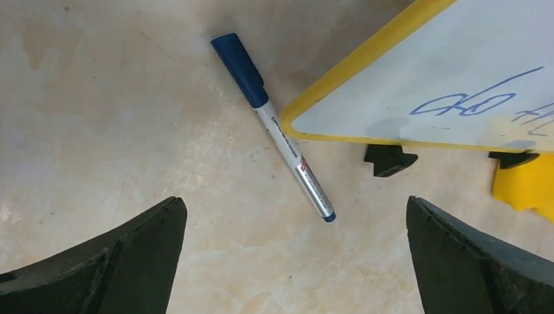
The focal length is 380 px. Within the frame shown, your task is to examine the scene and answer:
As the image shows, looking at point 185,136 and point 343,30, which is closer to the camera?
point 185,136

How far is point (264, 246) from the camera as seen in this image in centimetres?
24.8

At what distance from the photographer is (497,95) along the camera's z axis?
0.182 metres

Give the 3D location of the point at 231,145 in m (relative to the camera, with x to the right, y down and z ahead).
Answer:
(-0.025, -0.006, 0.214)

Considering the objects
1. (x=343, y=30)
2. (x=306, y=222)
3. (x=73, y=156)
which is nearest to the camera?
(x=73, y=156)

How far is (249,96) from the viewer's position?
0.657ft

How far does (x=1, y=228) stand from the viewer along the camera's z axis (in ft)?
0.567

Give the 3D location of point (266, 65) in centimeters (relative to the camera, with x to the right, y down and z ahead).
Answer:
(-0.6, -5.0, 20.8)

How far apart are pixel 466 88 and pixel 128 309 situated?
159 mm

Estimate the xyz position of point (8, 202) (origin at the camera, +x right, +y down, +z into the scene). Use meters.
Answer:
(-0.118, 0.020, 0.171)

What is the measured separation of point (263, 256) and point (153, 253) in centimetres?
14.0

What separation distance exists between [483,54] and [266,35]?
10.8 cm

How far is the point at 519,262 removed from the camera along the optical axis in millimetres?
81

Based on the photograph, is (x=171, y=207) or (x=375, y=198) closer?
(x=171, y=207)

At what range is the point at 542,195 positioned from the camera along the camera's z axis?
34.8cm

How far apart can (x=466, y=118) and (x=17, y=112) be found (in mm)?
221

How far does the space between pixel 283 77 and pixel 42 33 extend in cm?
11.5

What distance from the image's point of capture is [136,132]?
0.615ft

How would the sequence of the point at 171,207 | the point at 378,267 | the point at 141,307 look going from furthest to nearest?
the point at 378,267
the point at 171,207
the point at 141,307

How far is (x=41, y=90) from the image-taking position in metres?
0.164

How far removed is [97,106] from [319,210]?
14.4cm

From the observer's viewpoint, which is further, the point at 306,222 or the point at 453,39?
the point at 306,222

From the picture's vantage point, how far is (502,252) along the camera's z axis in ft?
0.290
